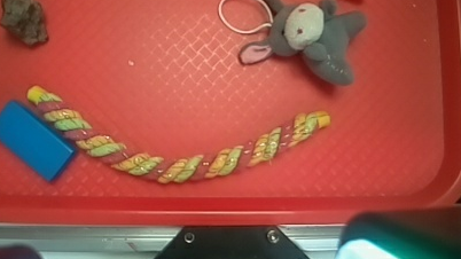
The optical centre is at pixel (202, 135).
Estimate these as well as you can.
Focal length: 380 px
### Tell me the x, y and z of the grey plush mouse as seen from the camera, in metres, with x right, y down, z forward.
(0.071, -0.071, 0.251)

